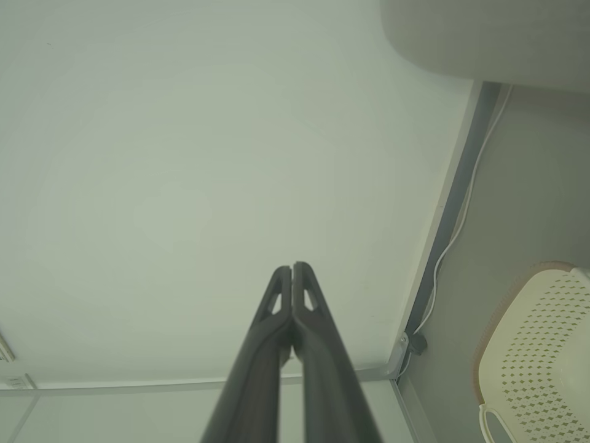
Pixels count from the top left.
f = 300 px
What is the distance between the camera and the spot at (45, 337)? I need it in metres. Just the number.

0.79

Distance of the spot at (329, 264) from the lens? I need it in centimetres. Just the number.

82

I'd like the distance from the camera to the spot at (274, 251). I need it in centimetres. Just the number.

78

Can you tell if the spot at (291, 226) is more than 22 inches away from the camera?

yes

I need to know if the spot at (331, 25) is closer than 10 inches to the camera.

no

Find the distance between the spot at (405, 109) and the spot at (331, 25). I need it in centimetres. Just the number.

23

